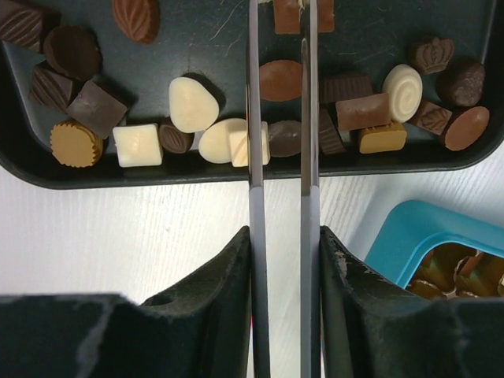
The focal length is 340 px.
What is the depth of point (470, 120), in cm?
23.5
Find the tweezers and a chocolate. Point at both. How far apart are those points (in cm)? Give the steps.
Tweezers: at (263, 348), depth ≈ 11.4 cm
Chocolate: at (460, 83), depth ≈ 22.5 cm
Gap in the image plane ≈ 17.5 cm
Depth gap = 22.5 − 11.4 = 11.1 cm
Distance = √(gap in the image plane² + depth gap²) = √(17.5² + 11.1²) = 20.7 cm
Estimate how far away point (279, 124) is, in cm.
22.3
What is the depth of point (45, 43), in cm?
19.0
